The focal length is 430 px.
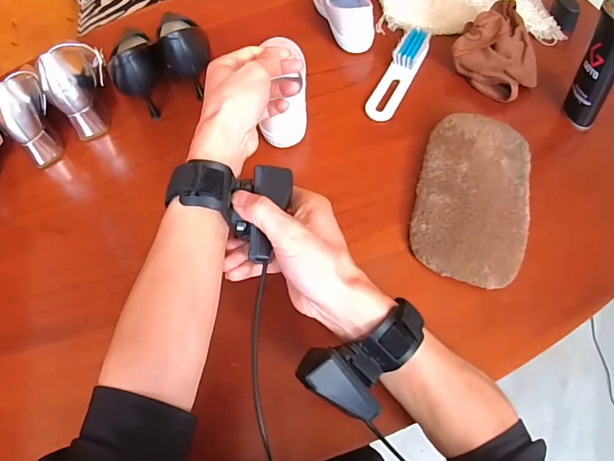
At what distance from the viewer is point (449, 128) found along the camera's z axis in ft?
1.50

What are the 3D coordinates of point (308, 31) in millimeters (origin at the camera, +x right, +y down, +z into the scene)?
(15, -288, 581)

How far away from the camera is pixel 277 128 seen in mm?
476

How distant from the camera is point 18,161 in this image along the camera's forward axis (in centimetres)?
53.3

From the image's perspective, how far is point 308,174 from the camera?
474mm

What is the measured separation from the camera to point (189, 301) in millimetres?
267

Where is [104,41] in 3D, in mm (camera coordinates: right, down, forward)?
(-313, -309, 583)

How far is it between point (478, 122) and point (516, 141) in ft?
0.17

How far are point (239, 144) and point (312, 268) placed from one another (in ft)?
0.35

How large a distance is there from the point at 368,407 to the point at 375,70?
1.387ft

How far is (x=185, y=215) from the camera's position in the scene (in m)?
0.28

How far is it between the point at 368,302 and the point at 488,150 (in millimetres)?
258

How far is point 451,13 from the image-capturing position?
573 millimetres

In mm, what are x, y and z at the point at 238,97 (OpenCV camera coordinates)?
(-48, -99, 304)

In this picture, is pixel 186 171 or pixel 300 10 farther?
pixel 300 10

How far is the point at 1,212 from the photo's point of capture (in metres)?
0.52

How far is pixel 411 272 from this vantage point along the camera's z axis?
41.4 cm

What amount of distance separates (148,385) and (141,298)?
5.7 centimetres

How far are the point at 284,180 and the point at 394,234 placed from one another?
0.16m
